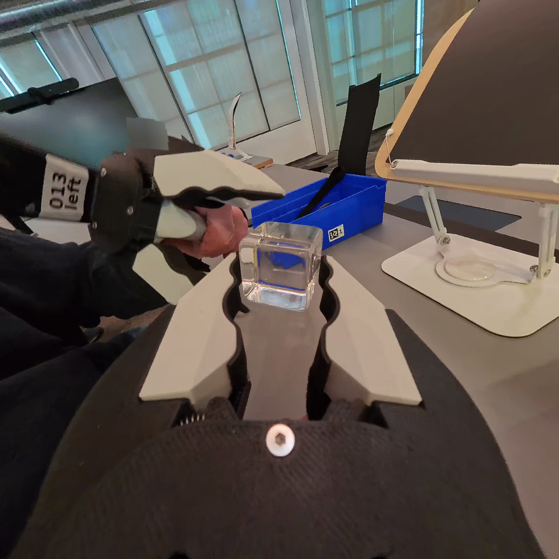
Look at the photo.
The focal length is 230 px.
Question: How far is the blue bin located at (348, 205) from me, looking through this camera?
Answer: 516 millimetres

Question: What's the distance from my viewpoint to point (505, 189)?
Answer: 240 millimetres

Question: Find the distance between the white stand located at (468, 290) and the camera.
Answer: 342 millimetres

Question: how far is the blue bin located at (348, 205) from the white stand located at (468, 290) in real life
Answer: 278 millimetres

